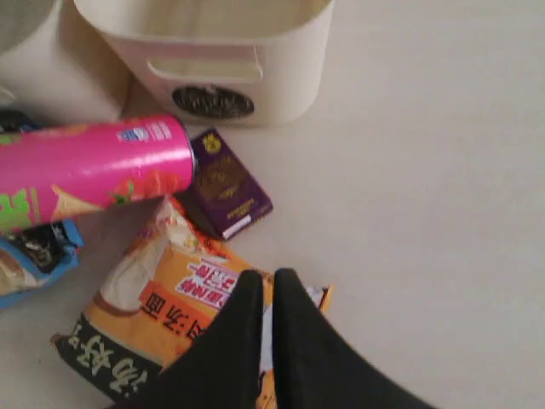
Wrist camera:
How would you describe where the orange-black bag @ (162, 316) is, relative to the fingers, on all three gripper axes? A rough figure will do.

Estimate: 0.07 metres left, 0.12 metres down and 0.15 metres forward.

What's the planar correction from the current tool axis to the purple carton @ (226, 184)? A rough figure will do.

To center the purple carton @ (226, 184) on the tool axis, the gripper moves 0.03 metres left and 0.05 metres down.

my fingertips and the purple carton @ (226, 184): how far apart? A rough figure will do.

The purple carton @ (226, 184) is 0.23 metres away.

